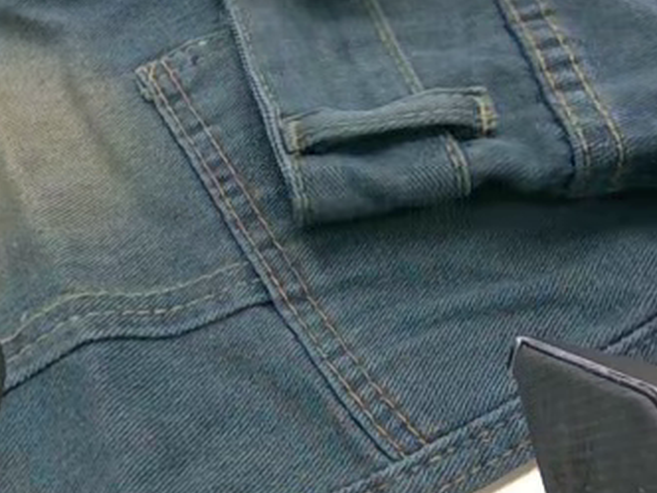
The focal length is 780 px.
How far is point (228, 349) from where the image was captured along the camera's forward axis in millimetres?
168

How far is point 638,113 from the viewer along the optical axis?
0.18m

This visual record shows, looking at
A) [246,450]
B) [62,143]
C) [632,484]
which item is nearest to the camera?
[632,484]

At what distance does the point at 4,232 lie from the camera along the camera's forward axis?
18.4 cm

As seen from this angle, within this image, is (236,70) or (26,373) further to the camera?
(236,70)

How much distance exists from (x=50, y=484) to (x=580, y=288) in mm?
120

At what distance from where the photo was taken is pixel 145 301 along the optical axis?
0.17 m

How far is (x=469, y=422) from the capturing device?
15.9 centimetres

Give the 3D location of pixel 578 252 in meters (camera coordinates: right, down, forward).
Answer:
(0.055, 0.002, 0.182)

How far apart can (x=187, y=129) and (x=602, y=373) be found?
0.13 meters

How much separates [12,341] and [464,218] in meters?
0.11

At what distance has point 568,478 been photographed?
103 mm

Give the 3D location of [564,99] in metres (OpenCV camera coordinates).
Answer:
(0.053, -0.033, 0.190)

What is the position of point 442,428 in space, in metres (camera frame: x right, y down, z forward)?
(0.022, 0.037, 0.157)

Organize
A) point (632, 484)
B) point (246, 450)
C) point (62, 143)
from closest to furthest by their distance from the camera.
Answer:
point (632, 484) → point (246, 450) → point (62, 143)

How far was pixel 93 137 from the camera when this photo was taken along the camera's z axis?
0.655ft

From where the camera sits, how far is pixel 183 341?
16.9 cm

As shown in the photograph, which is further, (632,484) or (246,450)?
(246,450)

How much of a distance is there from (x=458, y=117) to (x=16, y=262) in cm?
10.8

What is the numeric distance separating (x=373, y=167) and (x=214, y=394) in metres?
0.06

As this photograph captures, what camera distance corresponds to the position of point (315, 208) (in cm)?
18.1

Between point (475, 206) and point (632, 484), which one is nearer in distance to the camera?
point (632, 484)
